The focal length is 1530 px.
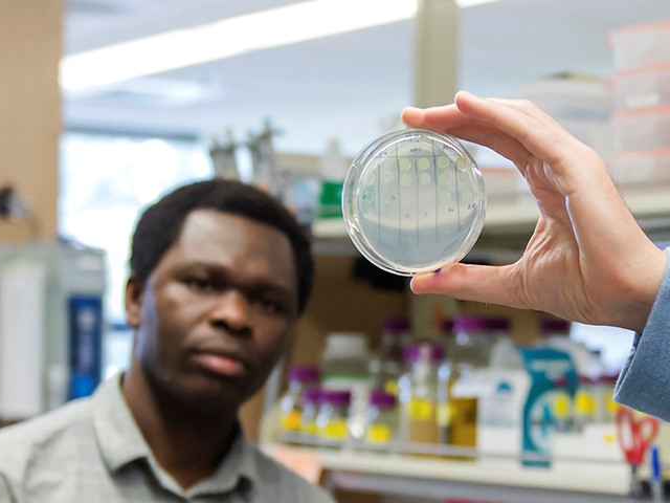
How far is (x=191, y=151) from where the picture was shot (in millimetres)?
12090

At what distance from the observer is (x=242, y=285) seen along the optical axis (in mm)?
2282

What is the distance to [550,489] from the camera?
7.82 feet

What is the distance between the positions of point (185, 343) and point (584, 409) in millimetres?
636

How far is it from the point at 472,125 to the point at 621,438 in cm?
137

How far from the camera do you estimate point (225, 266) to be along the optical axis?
2276 mm

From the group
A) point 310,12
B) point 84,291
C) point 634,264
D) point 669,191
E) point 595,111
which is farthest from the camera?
point 310,12

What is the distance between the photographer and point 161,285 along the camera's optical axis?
2.33 m

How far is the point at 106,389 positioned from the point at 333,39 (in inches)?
221

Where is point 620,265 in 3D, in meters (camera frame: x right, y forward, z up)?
(0.16, 0.83, -0.01)

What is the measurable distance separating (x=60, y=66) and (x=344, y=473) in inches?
77.1

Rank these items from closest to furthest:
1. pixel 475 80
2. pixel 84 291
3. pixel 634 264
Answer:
pixel 634 264
pixel 84 291
pixel 475 80

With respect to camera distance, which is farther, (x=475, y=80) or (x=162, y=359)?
(x=475, y=80)

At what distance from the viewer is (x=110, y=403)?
92.5 inches

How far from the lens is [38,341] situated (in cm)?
387

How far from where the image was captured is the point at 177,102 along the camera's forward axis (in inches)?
404

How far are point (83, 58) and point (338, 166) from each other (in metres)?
6.01

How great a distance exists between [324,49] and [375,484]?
561 cm

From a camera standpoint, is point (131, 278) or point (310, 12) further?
point (310, 12)

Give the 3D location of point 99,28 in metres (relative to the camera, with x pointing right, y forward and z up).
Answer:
(-1.16, 7.88, 1.11)

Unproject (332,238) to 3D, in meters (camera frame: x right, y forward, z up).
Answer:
(0.00, 2.88, 0.02)

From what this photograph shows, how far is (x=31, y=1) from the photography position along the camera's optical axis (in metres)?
4.27

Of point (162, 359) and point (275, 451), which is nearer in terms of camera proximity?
point (162, 359)
